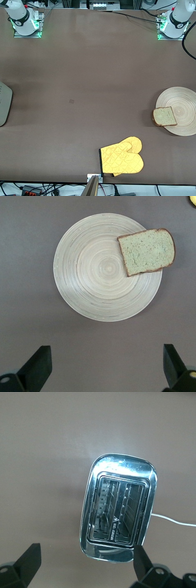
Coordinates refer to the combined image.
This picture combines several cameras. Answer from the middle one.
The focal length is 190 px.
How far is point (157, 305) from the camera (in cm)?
56.8
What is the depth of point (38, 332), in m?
0.590
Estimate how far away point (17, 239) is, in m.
0.563
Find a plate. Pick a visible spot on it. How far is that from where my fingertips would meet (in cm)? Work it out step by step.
Where the fingertips would meet: pixel (108, 348), depth: about 16.4 cm
Plate: pixel (95, 275), depth: about 55.6 cm
Forward = object depth - fingertip depth = 55.6 - 16.4 = 39.2 cm
Right of the fingertips: about -6.4 cm
Down from the fingertips: about -6.7 cm
Distance = sqrt(forward^2 + right^2 + down^2) = sqrt(39.2^2 + (-6.4)^2 + (-6.7)^2) = 40.3 cm
